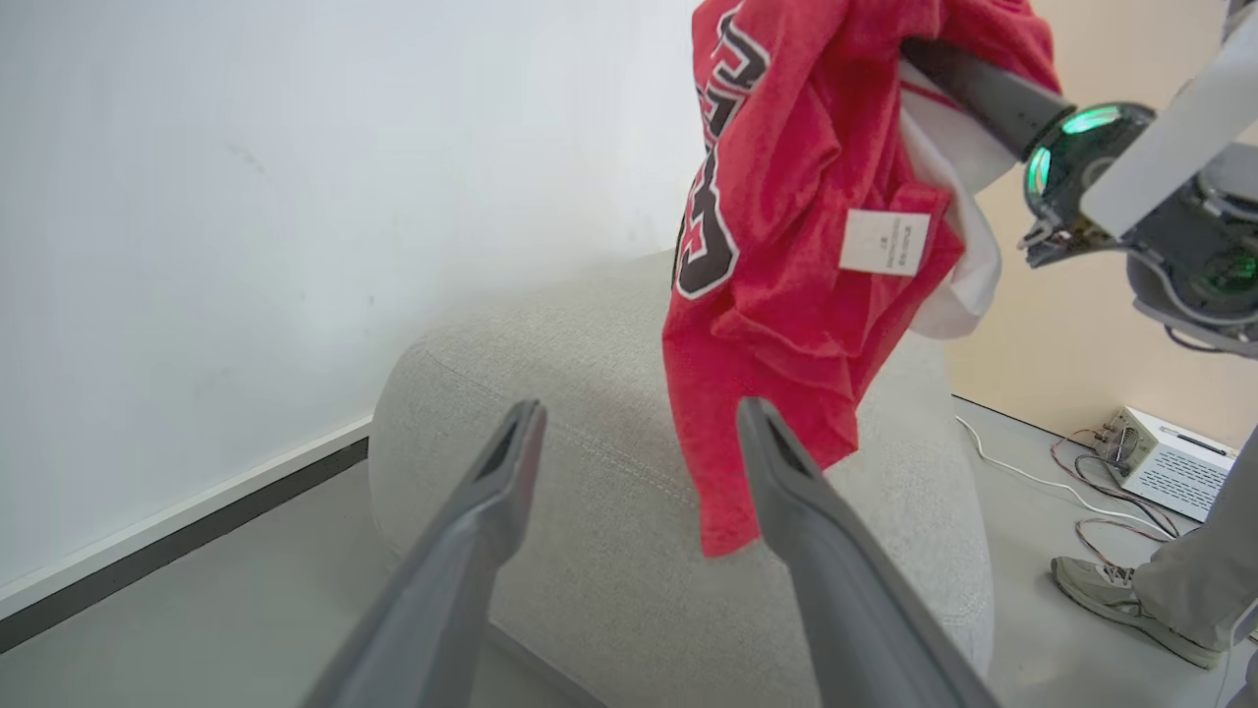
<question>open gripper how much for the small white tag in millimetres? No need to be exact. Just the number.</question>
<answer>33</answer>
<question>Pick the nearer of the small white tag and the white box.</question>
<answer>small white tag</answer>
